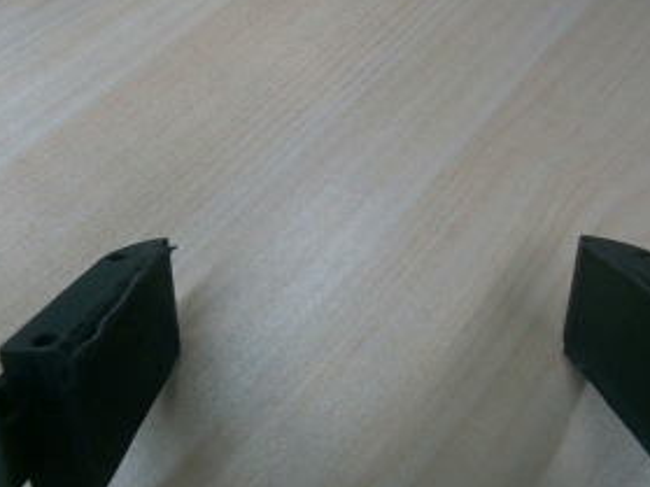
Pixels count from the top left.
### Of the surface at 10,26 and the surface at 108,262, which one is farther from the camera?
surface at 10,26

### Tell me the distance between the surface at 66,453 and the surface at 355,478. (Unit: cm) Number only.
5.5

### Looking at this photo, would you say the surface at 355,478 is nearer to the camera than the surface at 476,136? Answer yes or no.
Yes

